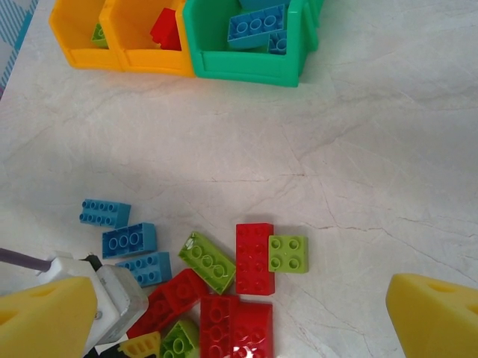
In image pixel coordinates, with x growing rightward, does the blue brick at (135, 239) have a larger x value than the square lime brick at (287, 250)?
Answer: No.
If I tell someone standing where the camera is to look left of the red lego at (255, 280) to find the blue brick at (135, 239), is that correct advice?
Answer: Yes.
